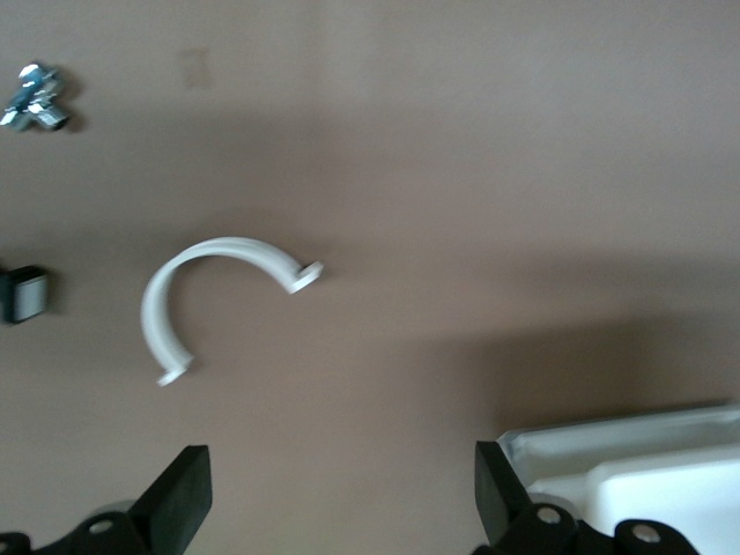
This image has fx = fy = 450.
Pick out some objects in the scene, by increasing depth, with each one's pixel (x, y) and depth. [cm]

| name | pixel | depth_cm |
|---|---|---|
| small black box | [23, 290] | 41.1 |
| white plastic tray | [679, 470] | 41.7 |
| white curved plastic piece | [175, 360] | 44.8 |

